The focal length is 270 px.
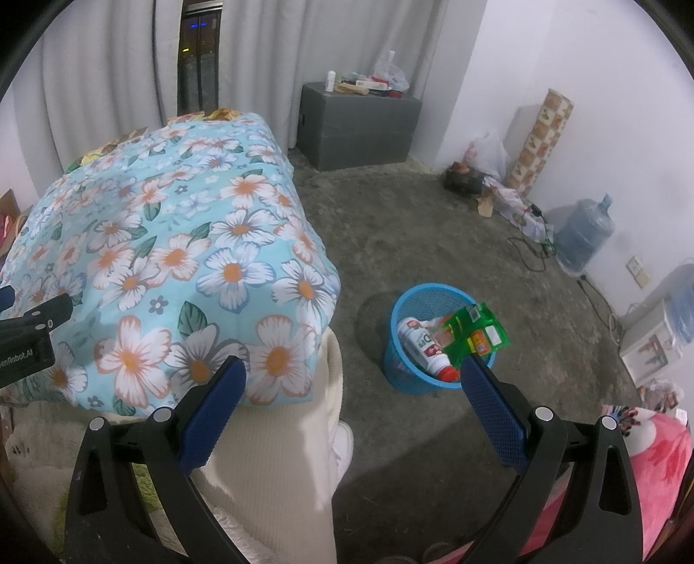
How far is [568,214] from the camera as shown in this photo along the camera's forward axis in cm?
104.7

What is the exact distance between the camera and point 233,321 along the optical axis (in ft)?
0.460

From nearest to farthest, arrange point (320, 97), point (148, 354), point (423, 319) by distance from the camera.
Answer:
point (148, 354) → point (423, 319) → point (320, 97)

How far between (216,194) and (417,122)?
4.709 feet

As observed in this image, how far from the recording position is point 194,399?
69 mm

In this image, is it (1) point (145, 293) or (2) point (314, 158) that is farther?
(2) point (314, 158)

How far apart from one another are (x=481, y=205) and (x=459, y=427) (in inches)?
41.56

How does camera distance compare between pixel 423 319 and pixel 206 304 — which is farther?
pixel 423 319

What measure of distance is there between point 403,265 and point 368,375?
1.237 feet

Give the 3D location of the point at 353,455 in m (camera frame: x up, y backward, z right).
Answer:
(-0.360, -0.486, 0.005)

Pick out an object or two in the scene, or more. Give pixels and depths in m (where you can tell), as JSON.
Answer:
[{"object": "green wrapper", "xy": [477, 331]}, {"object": "water jug", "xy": [584, 234]}, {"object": "grey cabinet", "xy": [360, 126], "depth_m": 1.096}, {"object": "blue mesh trash basket", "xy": [401, 304]}, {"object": "white bottle", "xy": [423, 347], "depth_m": 0.521}]

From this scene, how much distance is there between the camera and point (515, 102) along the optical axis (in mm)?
1137

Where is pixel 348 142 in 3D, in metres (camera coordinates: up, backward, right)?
(0.683, -1.142, -0.012)

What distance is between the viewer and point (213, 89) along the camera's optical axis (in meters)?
0.819

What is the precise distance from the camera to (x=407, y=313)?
576mm

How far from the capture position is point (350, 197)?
0.999 metres

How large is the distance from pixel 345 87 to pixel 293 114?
1.068 feet

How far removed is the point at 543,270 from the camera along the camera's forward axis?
1017 mm
